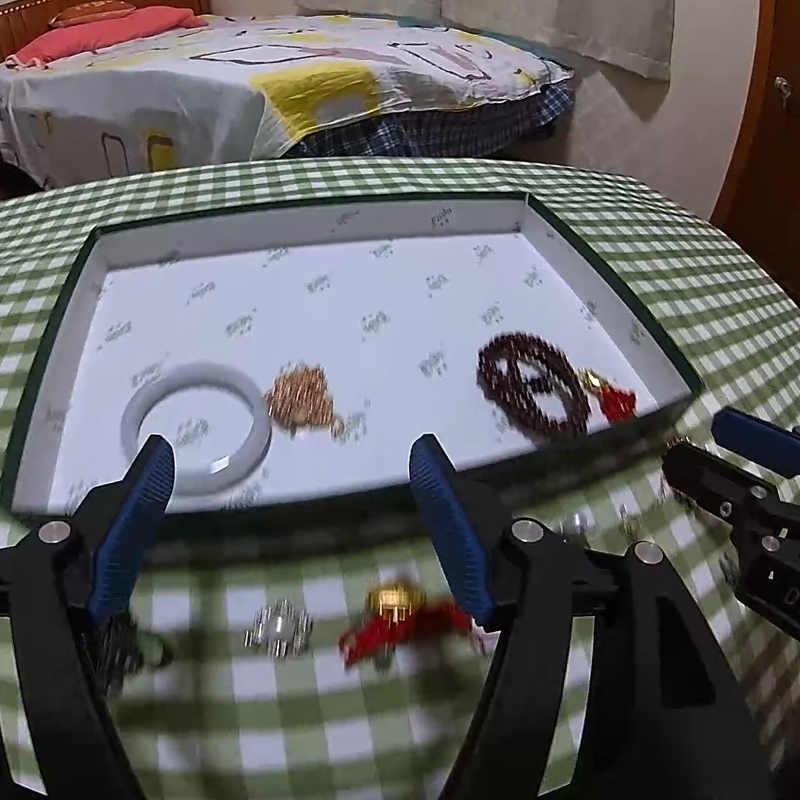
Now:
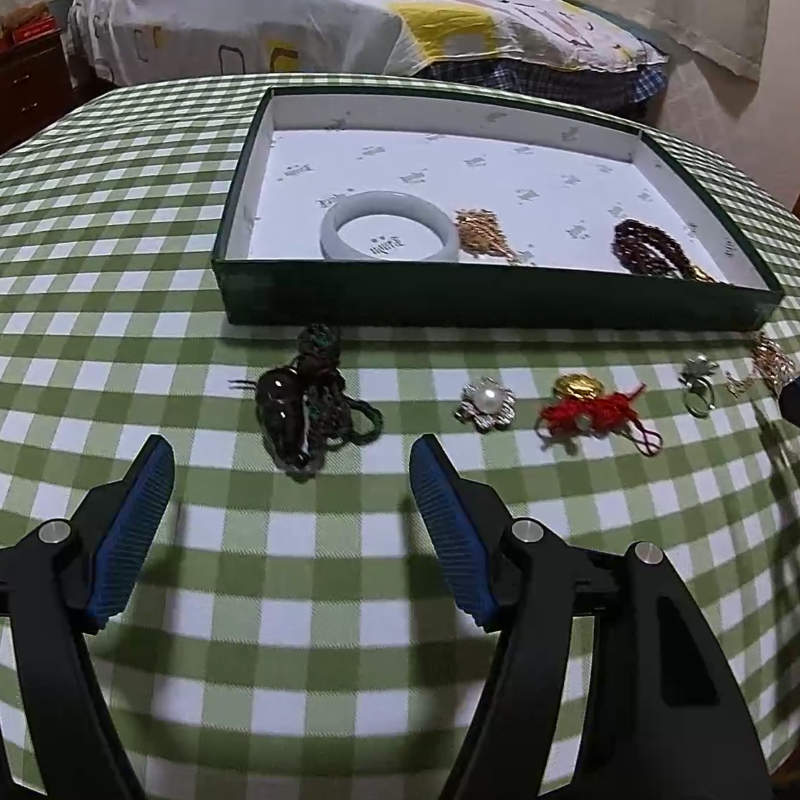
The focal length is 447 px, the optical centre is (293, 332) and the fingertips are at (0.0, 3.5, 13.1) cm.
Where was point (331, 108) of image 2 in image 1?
[160, 242]
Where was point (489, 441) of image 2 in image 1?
[283, 670]
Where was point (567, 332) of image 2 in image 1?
[395, 519]
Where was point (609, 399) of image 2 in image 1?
[432, 610]
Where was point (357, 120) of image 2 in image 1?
[191, 249]
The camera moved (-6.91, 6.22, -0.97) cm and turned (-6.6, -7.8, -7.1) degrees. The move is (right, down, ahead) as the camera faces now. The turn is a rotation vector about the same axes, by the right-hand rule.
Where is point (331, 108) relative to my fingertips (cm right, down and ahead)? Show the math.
Same point in image 1: (160, 242)
Lens distortion: too large to triangulate
Estimated depth ~ 30.4 cm
Right of the camera ~ 2.8 cm
Down from the camera ~ -16.8 cm
From the fingertips = (right, down, depth) - fingertips = (2.8, -16.8, 30.4) - (0.0, 3.5, 13.1) = (2.8, -20.3, 17.3) cm
Between the fingers? no
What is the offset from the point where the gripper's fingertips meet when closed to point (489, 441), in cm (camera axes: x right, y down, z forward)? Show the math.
Same point in image 1: (283, 670)
Lens distortion: too large to triangulate
Estimated depth ~ 14.5 cm
Right of the camera ~ 7.0 cm
Down from the camera ~ 3.9 cm
From the fingertips = (right, down, depth) - fingertips = (7.0, 3.9, 14.5) - (0.0, 3.5, 13.1) = (7.0, 0.4, 1.4) cm
Between the fingers? no
